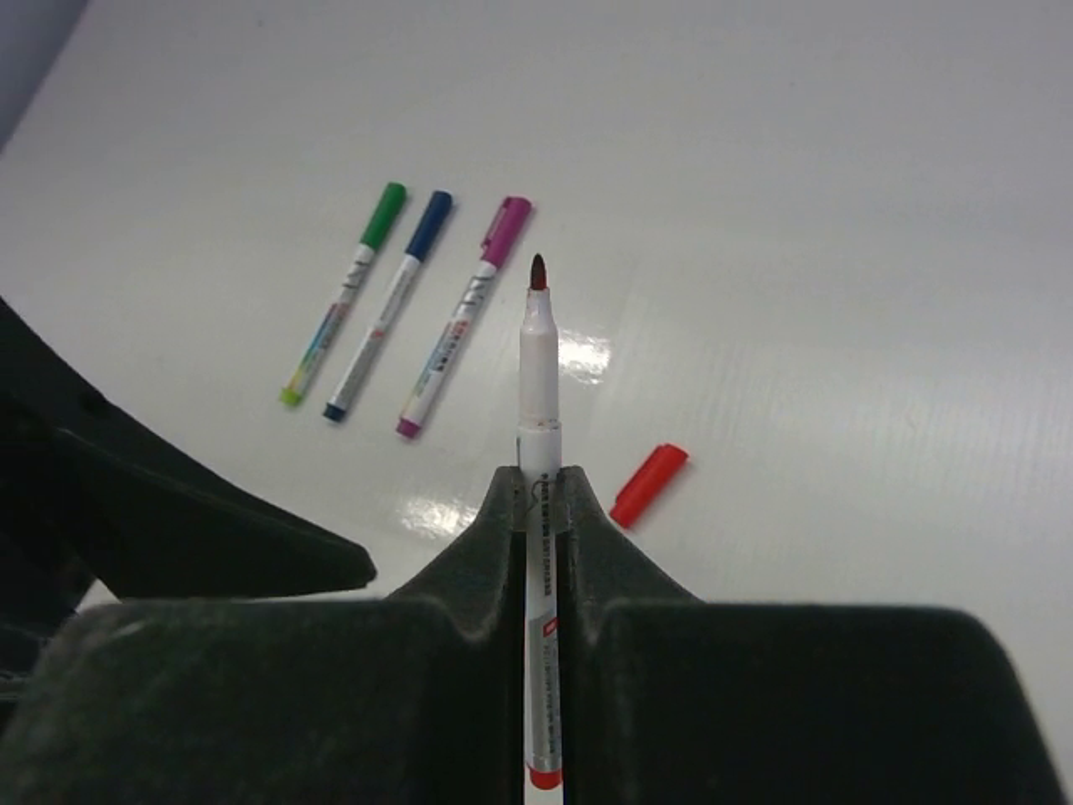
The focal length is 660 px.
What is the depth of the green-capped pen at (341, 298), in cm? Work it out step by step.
True span ≈ 14.2 cm
Edge pixels: (288, 405), (399, 185)
Span in the image = √((399 - 288)² + (405 - 185)²) = 246 px
Depth = focal length · true span / span in the image = 660 · 14.2 / 246 = 38.1 cm
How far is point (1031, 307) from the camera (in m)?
0.26
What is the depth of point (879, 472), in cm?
26.0
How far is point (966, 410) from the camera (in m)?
0.26
